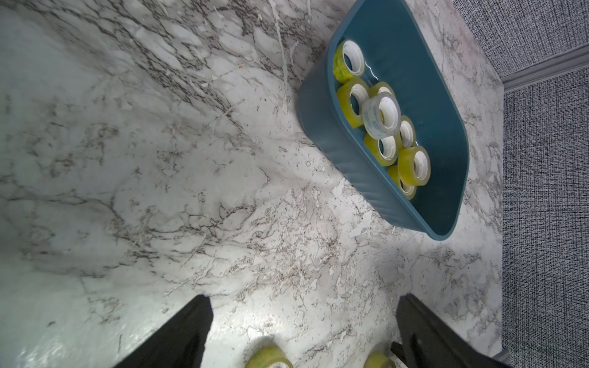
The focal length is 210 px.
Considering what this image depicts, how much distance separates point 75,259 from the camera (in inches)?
4.67

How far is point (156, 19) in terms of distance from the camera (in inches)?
5.66

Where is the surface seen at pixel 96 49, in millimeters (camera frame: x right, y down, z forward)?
(-125, -79, 126)

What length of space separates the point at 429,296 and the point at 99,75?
450 millimetres

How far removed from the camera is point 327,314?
21.7cm

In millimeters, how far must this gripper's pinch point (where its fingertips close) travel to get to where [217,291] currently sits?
94

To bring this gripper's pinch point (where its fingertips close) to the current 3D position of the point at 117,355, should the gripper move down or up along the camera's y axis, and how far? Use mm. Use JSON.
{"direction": "down", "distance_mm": 46}

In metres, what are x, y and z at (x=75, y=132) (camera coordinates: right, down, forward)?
(-0.131, -0.030, 0.120)

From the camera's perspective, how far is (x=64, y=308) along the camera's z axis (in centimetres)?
11.5

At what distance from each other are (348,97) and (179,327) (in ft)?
0.727

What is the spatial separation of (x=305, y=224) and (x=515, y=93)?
822 mm

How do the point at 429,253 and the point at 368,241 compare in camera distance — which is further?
the point at 429,253

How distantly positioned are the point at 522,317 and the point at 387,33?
2.412 ft

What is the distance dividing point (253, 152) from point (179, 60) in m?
0.081

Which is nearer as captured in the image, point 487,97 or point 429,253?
point 429,253

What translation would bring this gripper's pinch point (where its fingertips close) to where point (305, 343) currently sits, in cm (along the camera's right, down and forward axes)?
(0.5, 9.2, 10.6)

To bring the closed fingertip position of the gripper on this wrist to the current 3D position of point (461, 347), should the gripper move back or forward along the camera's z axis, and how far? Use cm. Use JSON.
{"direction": "back", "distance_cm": 3.3}

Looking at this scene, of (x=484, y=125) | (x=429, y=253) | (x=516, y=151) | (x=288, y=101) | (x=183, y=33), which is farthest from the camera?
(x=516, y=151)

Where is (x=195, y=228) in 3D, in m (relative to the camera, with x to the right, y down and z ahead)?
(-0.078, 0.028, 0.153)

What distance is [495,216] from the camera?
52.7cm

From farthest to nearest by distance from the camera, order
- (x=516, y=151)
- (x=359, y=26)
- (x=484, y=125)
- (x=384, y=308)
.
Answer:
(x=516, y=151)
(x=484, y=125)
(x=384, y=308)
(x=359, y=26)

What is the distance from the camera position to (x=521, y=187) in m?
0.574

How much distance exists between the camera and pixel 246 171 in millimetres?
175

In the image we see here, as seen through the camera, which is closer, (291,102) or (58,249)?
(58,249)

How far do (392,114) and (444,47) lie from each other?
0.961 ft

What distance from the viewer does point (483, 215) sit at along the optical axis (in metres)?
0.475

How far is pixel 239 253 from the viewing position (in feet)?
0.556
